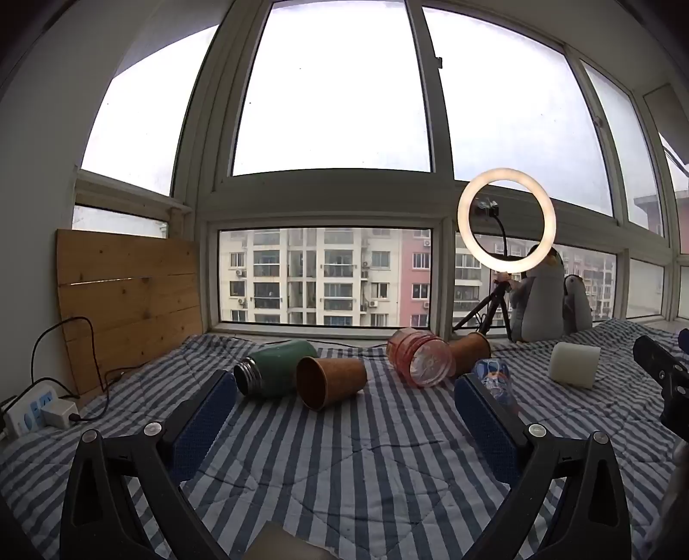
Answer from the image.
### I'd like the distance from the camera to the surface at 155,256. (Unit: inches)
19.5

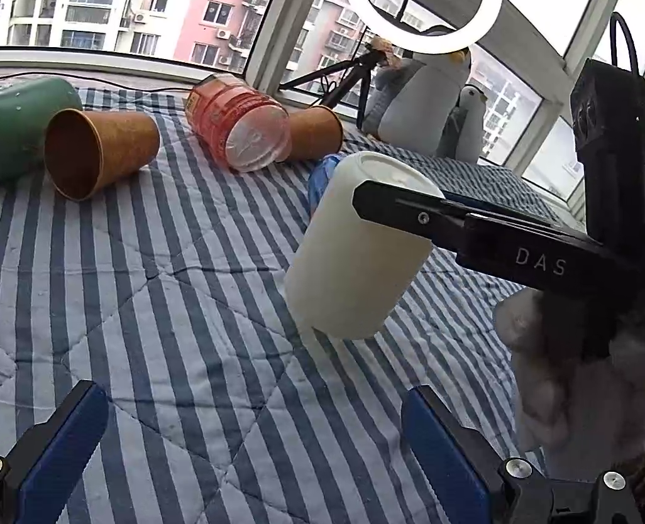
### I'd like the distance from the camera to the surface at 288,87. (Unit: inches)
26.9

